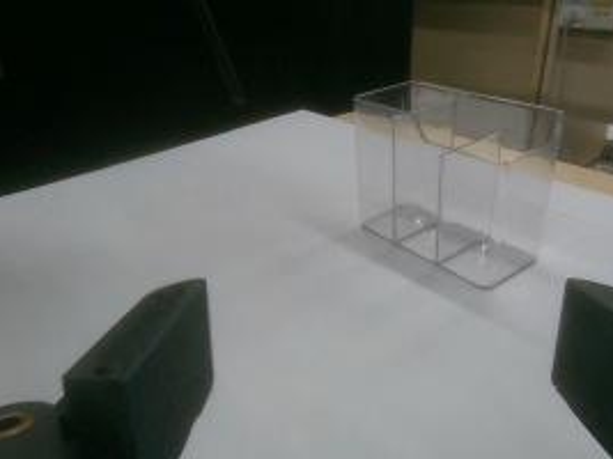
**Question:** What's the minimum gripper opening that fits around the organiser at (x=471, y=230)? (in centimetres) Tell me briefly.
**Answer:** The span of the organiser at (x=471, y=230) from edge to edge is 13.1 centimetres.

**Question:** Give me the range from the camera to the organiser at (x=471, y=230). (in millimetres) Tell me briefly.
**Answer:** The camera is separated from the organiser at (x=471, y=230) by 305 millimetres.

